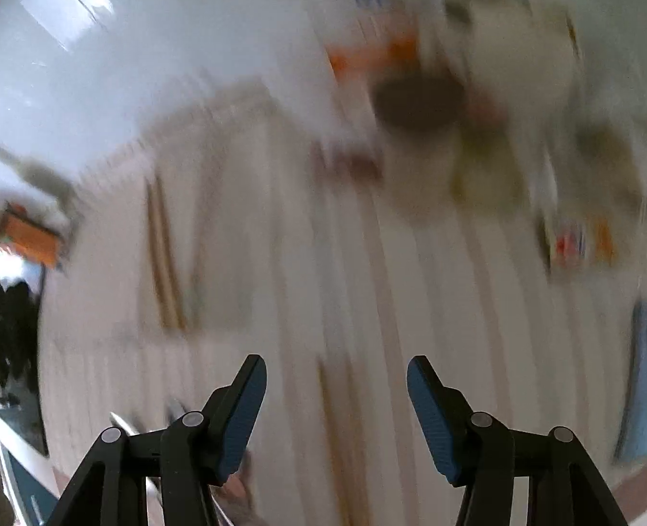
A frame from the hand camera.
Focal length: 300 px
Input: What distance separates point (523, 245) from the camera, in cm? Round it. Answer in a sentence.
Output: Relative to the camera, point (523, 245) sits at a depth of 20 centimetres.
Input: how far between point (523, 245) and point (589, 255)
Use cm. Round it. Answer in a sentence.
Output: The Euclidean distance from point (523, 245) to point (589, 255) measures 7 centimetres.
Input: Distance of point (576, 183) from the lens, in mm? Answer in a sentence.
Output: Looking through the camera, point (576, 183) is about 174 millimetres away.
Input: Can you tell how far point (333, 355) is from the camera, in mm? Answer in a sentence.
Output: Along the camera's viewing axis, point (333, 355) is 214 millimetres out.
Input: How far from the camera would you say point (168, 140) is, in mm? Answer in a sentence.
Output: Measured from the camera, point (168, 140) is 292 millimetres away.
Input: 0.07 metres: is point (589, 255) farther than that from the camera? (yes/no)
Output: yes
